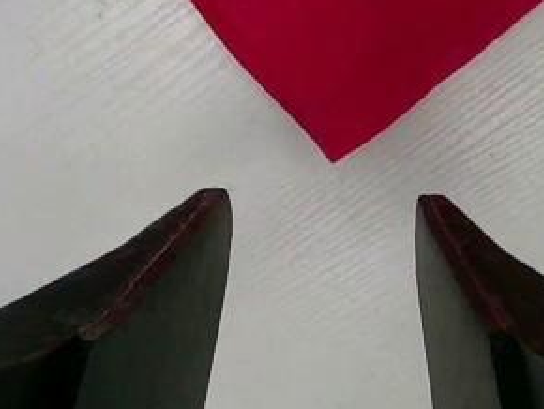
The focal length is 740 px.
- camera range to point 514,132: 260 mm
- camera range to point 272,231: 285 mm
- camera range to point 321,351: 301 mm
